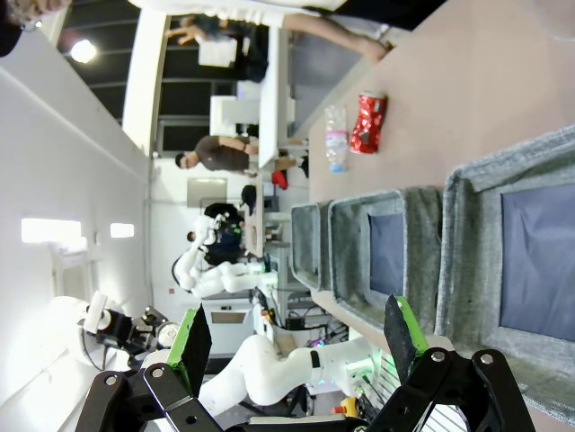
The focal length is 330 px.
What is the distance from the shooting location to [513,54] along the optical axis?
28.6cm

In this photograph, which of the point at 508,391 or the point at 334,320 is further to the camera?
the point at 334,320

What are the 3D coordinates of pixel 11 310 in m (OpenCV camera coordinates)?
(-1.818, 0.575, 1.572)

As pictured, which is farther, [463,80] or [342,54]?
[342,54]

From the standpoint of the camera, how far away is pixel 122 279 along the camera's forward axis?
407.6 cm

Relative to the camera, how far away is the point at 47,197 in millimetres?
2218

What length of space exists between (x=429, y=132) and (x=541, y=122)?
0.220 m

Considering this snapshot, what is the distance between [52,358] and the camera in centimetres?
198.9

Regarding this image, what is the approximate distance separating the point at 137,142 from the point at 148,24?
212.3 cm

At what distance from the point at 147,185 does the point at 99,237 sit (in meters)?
2.314

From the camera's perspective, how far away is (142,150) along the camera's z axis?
514.3cm

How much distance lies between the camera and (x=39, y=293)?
199.1 centimetres

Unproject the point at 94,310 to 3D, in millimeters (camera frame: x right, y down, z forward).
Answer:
(-352, 158, 523)

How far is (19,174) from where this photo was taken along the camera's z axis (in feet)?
5.824

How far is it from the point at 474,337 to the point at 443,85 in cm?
36.2

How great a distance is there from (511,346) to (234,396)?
841mm

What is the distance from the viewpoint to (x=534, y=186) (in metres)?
0.277

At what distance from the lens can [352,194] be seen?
30.91 inches

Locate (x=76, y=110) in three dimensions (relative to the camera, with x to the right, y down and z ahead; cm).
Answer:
(-207.1, -112.6, 267.2)

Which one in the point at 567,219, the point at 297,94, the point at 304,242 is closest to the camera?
the point at 567,219

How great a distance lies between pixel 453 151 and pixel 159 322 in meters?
0.590

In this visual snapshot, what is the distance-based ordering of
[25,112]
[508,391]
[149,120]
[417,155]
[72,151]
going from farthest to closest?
[149,120], [72,151], [25,112], [417,155], [508,391]

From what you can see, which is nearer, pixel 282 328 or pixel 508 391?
pixel 508 391
